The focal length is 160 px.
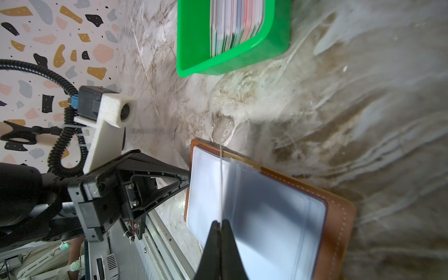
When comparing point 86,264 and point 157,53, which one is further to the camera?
point 86,264

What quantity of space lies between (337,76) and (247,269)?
0.487 feet

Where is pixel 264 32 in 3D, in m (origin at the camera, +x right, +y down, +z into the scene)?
(0.022, -0.050, 0.078)

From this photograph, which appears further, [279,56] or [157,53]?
[157,53]

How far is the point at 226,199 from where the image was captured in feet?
0.491

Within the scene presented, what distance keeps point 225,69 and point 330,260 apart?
14.0 cm

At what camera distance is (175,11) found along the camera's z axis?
0.227 meters

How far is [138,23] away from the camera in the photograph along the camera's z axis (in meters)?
0.345

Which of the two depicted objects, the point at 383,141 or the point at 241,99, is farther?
the point at 241,99

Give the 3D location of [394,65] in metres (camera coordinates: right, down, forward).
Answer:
(0.082, -0.032, 0.074)

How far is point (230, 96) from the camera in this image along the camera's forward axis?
0.151 metres

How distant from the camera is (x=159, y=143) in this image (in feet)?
0.914

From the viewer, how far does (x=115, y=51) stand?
561mm

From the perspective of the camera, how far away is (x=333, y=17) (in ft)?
0.298

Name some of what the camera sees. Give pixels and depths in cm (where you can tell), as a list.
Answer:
- clear sleeves (267, 212)
- card (220, 181): 15.3 cm

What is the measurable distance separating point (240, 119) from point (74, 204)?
173 millimetres

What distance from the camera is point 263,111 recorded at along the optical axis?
12.5 cm

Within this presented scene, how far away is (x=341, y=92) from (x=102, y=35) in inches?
27.94
